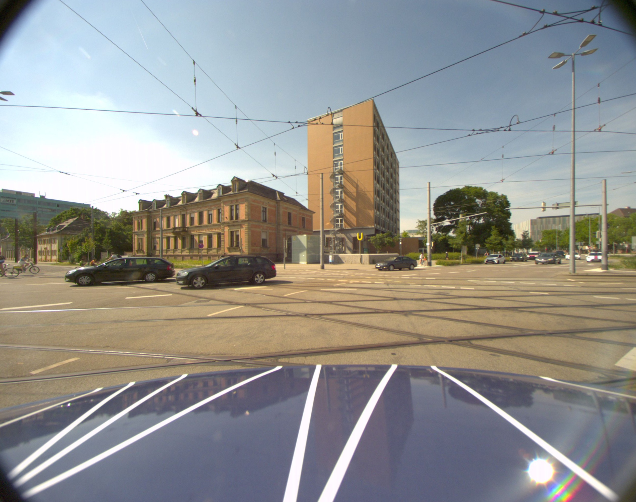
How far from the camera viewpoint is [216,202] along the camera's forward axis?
38470mm

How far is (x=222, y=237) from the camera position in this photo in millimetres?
38204

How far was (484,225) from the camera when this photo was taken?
54789mm

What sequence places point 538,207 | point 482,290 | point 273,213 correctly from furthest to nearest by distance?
point 273,213
point 538,207
point 482,290

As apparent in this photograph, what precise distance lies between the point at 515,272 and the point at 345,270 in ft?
46.7

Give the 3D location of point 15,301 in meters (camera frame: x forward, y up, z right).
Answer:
(7.94, -1.72, -10.80)

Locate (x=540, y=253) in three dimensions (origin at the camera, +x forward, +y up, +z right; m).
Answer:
(47.19, 0.03, 46.67)

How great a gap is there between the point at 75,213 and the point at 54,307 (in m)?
99.2

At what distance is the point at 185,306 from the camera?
7.23m

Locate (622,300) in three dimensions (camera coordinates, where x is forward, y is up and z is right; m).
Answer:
(7.39, -1.56, 10.02)

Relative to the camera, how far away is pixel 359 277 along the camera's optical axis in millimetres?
15098

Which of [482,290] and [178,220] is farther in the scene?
[178,220]

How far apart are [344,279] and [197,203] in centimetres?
3681

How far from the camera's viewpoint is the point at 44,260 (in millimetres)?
64827

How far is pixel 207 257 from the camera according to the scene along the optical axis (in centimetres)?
3949

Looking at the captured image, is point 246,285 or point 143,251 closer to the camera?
point 246,285

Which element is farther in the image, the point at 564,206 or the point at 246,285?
the point at 564,206

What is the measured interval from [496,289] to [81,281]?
19.4m

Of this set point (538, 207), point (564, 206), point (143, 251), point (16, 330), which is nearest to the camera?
point (16, 330)

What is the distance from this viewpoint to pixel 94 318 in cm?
590

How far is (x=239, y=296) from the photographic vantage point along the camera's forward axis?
874 cm

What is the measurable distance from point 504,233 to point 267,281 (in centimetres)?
6824

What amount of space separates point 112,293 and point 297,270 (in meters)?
15.5
